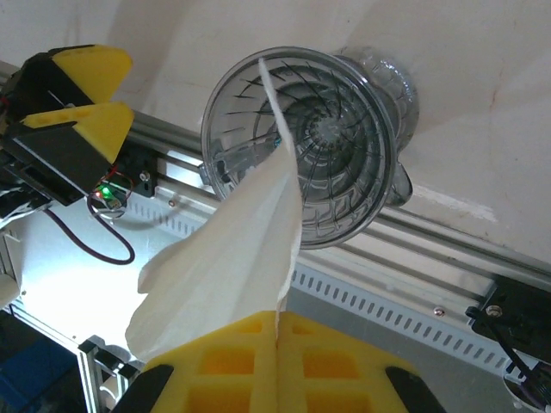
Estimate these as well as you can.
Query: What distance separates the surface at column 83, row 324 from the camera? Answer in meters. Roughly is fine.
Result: 0.72
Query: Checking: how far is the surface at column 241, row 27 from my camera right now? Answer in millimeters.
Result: 329
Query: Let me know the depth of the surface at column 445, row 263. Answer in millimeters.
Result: 344
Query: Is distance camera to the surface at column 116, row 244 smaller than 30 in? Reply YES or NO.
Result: YES
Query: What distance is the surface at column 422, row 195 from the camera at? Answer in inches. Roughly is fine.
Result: 13
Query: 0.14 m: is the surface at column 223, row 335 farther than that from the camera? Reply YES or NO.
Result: NO
